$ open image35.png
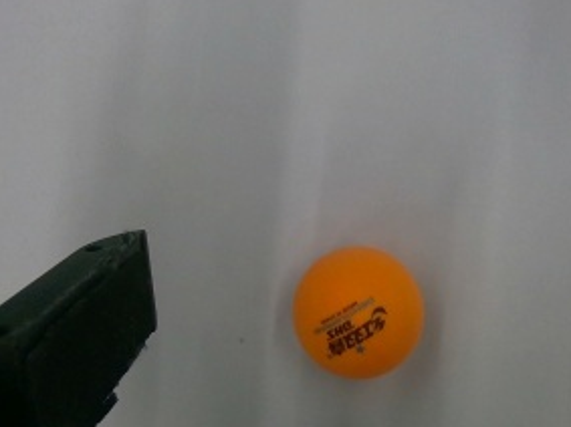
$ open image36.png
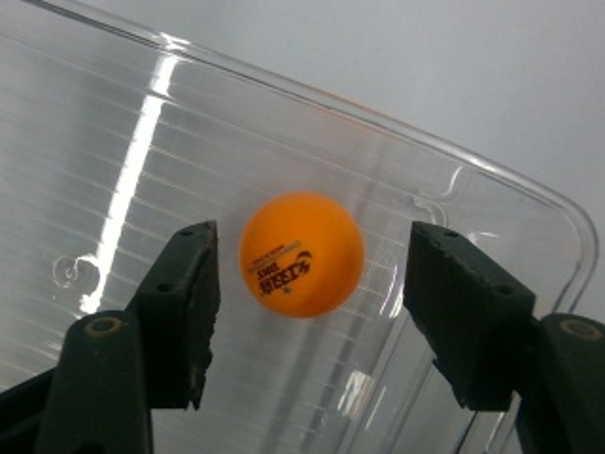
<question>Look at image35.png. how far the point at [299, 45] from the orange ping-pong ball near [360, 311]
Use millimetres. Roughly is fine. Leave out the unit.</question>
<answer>103</answer>
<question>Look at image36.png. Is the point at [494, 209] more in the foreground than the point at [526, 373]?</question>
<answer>no</answer>
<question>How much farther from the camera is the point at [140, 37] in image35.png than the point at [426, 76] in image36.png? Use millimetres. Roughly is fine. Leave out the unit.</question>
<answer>24</answer>
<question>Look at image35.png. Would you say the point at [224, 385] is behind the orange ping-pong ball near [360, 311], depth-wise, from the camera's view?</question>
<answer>yes</answer>
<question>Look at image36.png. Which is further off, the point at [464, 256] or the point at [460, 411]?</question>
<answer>point at [460, 411]</answer>
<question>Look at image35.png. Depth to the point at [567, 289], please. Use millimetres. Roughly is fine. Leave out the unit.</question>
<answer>141</answer>
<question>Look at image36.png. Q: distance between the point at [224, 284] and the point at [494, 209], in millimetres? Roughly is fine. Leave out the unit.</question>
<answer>110</answer>
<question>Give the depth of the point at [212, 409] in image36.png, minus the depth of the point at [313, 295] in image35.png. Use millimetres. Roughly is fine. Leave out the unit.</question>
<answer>45</answer>
